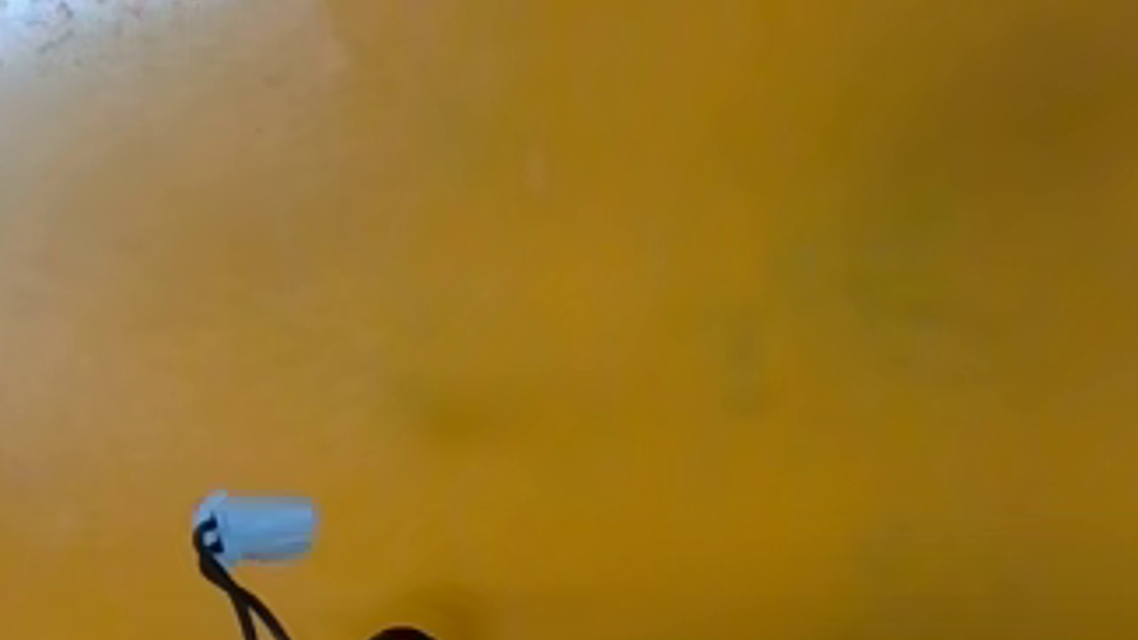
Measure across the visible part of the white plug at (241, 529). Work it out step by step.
Physical size ~ 1.3 cm
Edges: (194, 529), (313, 529)
Size in pixels = 313 - 194 = 119 px
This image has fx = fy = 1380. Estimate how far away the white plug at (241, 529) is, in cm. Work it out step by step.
Depth = focal length * physical size / size in pixels = 1380 * 1.3 / 119 = 15.1 cm
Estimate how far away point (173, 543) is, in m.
0.156
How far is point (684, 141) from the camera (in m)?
0.144
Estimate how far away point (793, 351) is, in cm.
14.9
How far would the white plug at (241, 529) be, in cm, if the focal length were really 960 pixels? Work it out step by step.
Depth = focal length * physical size / size in pixels = 960 * 1.3 / 119 = 10.5 cm
